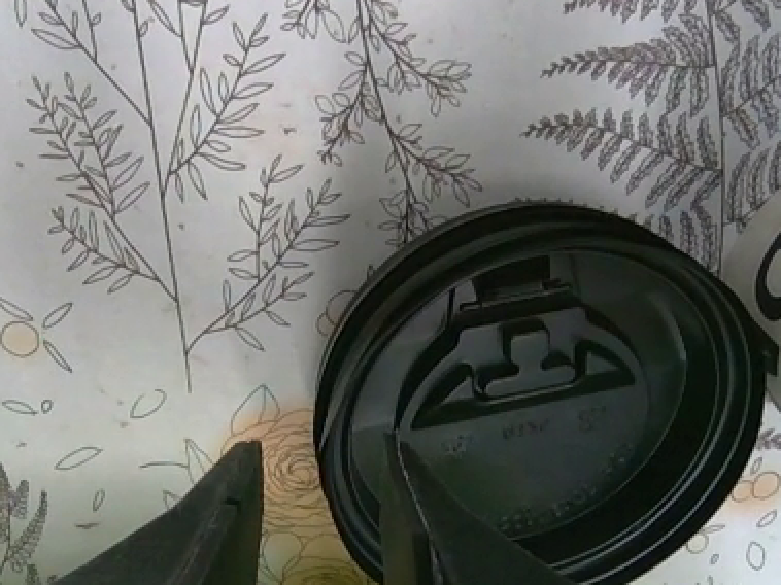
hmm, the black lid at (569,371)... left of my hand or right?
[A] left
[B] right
[B]
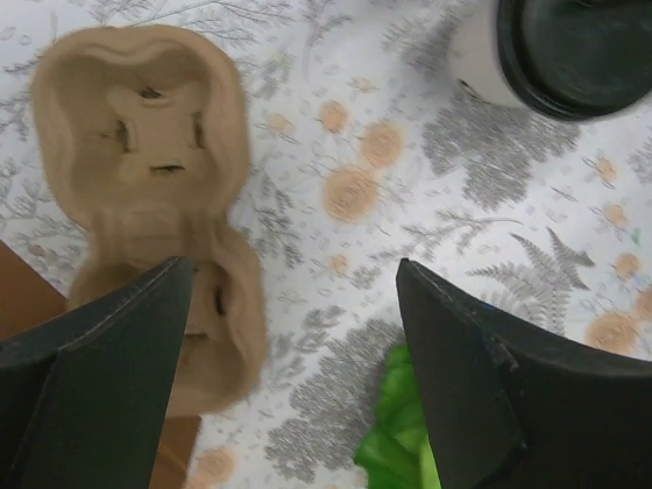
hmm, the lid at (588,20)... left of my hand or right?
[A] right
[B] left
[A]
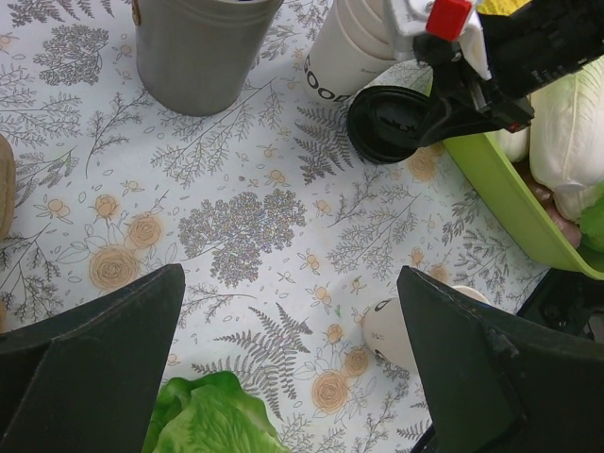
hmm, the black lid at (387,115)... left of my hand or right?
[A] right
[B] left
[A]
